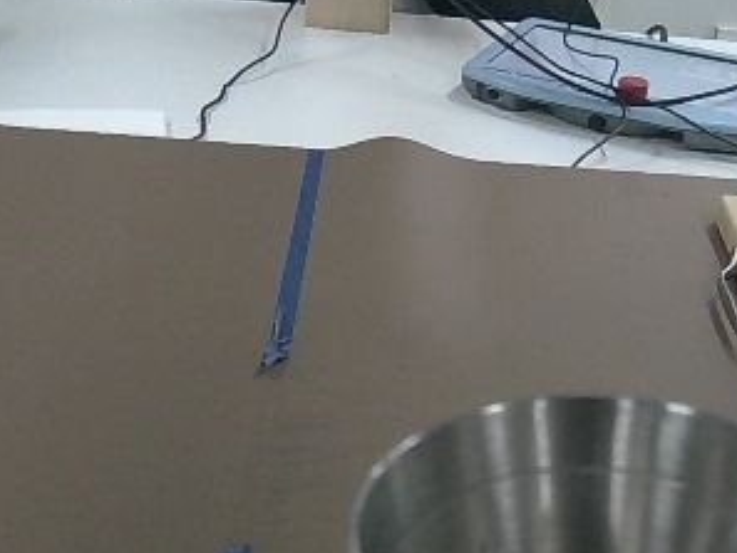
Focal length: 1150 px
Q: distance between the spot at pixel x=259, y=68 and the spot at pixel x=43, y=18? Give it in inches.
Straight line: 10.2 in.
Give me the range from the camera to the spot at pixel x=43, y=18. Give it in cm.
I'd estimate 125.8 cm.
